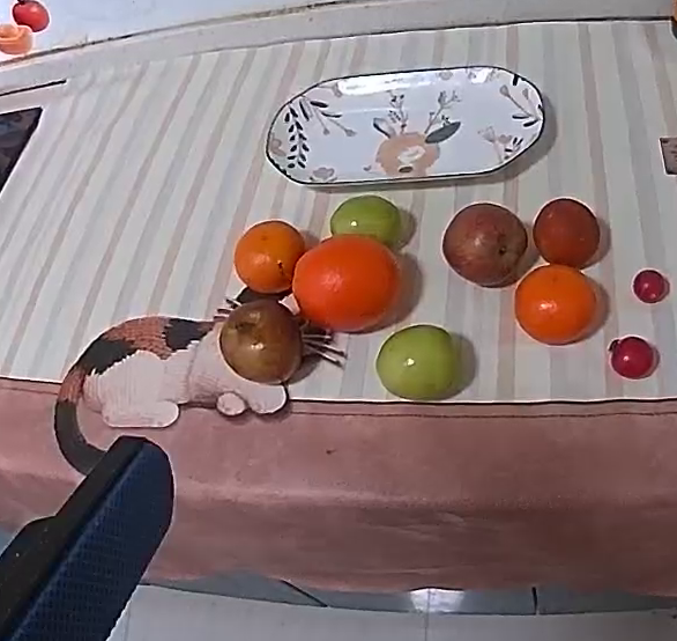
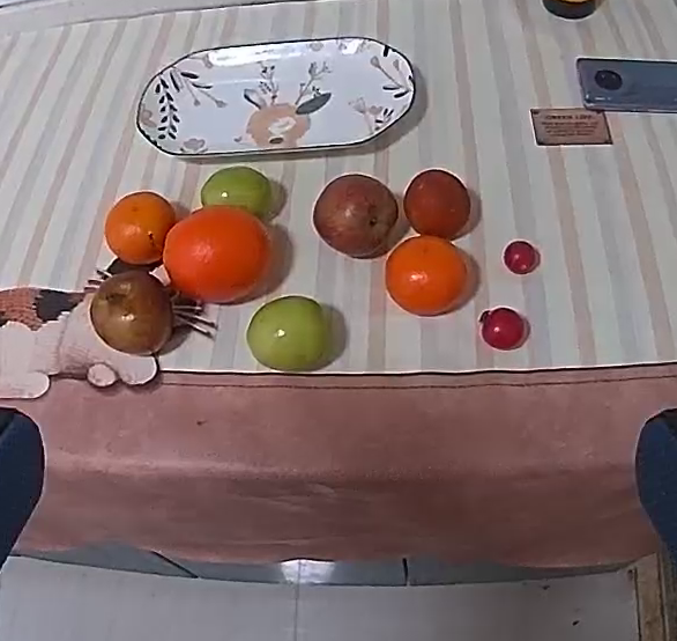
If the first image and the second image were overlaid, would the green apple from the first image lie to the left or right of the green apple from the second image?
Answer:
Right
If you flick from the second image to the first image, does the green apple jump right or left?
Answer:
Right
